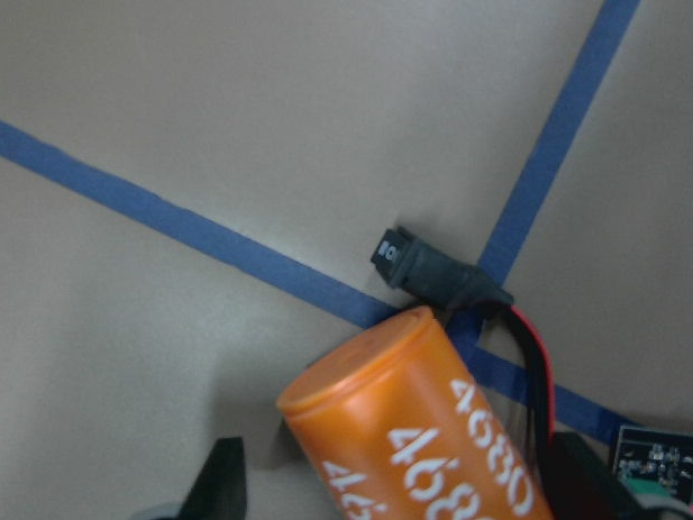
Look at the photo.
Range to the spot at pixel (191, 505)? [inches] 4.5
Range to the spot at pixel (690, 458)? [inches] 6.0
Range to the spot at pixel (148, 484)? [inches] 6.7
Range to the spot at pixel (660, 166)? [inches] 6.4
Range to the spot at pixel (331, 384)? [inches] 4.9
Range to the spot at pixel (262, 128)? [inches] 6.6
